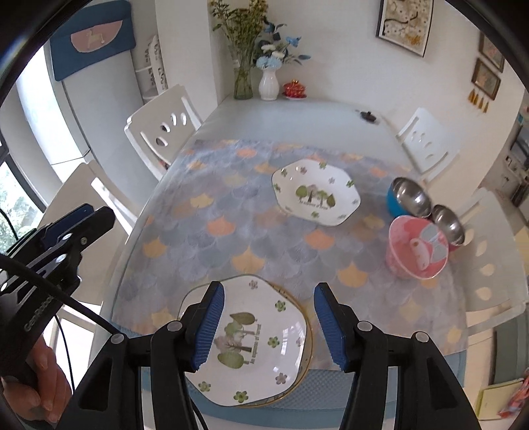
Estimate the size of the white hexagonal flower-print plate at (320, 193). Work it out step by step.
Actual size ≈ 19.7 cm
Edges: (271, 177), (359, 205)
Apparent size = √((359 − 271)² + (205 − 177)²) = 92 px
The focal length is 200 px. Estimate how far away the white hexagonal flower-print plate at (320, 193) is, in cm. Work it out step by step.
Distance = focal length × actual size ÷ apparent size = 200 × 19.7 ÷ 92 = 42.8 cm
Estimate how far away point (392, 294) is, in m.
0.32
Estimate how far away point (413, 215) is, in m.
0.34
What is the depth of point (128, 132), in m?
0.43
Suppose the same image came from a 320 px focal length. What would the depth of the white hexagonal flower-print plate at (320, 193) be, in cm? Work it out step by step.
Distance = focal length × actual size ÷ apparent size = 320 × 19.7 ÷ 92 = 68.5 cm
